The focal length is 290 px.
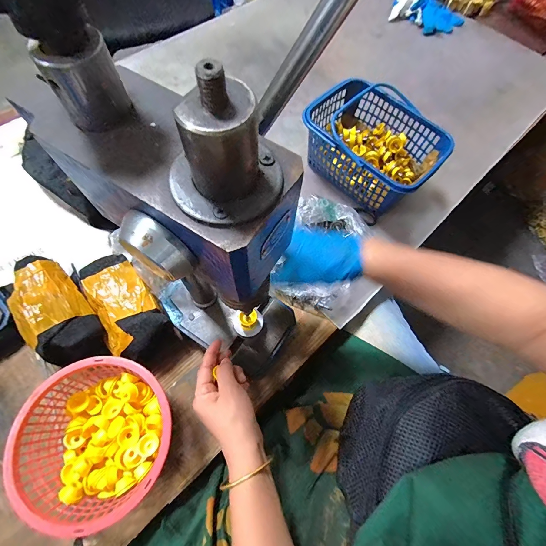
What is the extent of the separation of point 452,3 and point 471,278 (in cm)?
103.4

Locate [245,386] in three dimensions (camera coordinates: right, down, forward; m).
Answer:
(-0.034, 0.142, 0.368)

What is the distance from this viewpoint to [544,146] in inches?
44.71

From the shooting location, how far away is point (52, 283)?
0.410 m

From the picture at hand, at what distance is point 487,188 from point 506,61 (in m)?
0.645

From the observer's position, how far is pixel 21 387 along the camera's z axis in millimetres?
437

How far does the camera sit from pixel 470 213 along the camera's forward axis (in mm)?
1347

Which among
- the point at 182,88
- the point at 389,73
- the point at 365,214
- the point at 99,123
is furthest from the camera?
the point at 389,73

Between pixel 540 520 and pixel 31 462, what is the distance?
47.1cm

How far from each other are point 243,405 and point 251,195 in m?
0.263

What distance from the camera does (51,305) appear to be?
0.395m

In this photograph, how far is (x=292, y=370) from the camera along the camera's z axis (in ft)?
1.520

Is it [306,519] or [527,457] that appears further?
[306,519]

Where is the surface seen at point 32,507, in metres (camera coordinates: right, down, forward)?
(-0.249, 0.243, 0.305)

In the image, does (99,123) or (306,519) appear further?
(306,519)

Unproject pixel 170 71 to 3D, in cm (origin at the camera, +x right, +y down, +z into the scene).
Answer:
(-24.2, -47.6, 69.6)

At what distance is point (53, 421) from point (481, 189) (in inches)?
64.23

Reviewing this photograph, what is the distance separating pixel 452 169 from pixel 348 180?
0.261 m

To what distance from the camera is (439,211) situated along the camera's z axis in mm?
604

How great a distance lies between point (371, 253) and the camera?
312 mm

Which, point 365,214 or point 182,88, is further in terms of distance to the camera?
point 182,88

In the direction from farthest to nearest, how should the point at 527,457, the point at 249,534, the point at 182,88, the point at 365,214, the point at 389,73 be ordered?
1. the point at 389,73
2. the point at 182,88
3. the point at 365,214
4. the point at 249,534
5. the point at 527,457

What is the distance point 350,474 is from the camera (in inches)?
12.69
